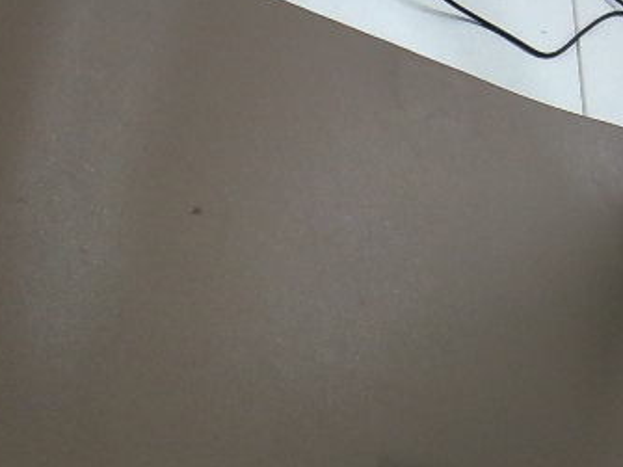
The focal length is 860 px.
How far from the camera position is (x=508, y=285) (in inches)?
14.27

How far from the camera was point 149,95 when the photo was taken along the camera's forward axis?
0.327 m

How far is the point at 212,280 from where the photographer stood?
0.305 meters

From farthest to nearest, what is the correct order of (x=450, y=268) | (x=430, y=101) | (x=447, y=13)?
(x=447, y=13) → (x=430, y=101) → (x=450, y=268)

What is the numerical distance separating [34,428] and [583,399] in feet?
0.711

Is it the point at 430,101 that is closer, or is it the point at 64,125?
the point at 64,125

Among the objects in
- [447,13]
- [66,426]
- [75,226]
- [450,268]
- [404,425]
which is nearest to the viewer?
[66,426]

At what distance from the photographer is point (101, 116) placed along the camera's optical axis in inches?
12.37

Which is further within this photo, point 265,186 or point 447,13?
point 447,13

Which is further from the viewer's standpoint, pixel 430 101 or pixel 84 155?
pixel 430 101

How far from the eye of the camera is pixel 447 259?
1.164 ft

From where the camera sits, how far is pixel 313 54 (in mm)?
373

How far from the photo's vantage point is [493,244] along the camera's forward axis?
0.369m

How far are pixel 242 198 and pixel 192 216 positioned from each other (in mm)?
23

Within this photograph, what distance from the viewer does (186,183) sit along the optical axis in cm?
31.8

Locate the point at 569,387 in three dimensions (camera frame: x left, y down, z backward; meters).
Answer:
(-0.106, 0.064, -0.353)

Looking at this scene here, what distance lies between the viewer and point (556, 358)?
357mm

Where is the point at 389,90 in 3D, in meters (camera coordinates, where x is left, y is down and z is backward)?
(-0.035, -0.063, -0.383)

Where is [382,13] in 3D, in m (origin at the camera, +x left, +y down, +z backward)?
(-0.046, -0.143, -0.565)

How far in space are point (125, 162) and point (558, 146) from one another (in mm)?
214

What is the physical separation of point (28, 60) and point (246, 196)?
0.299 feet

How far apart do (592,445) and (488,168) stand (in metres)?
0.127

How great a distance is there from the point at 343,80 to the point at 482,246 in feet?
0.304
